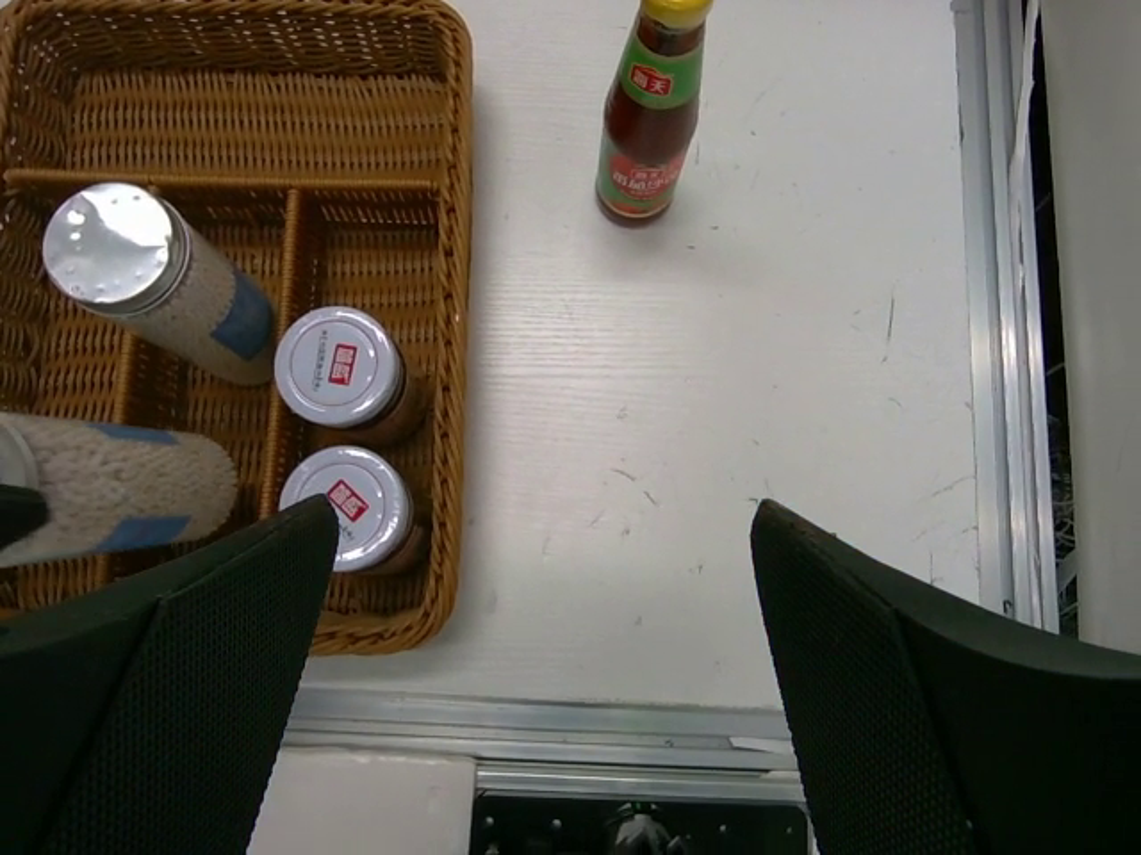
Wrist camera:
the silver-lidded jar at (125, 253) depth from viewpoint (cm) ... 29.9
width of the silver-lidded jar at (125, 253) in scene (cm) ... 5.7
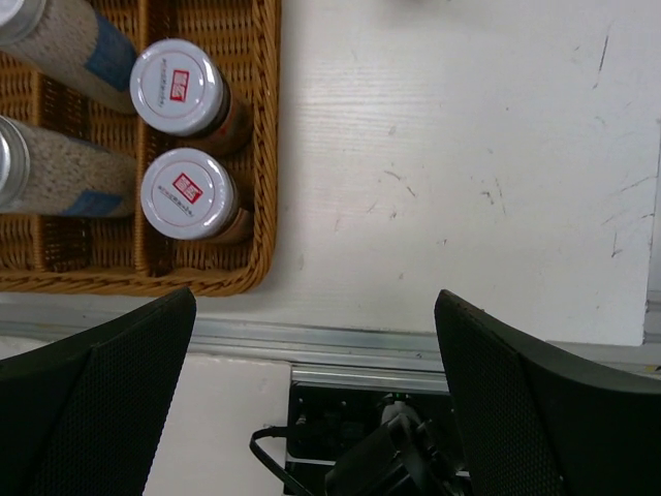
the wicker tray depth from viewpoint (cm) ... 33.2
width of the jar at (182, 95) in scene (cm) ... 5.5
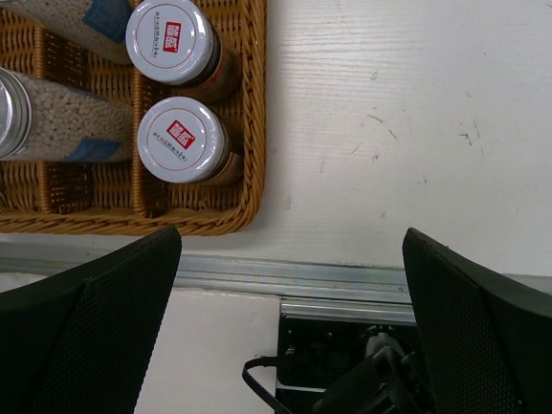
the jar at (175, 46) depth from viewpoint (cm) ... 26.1
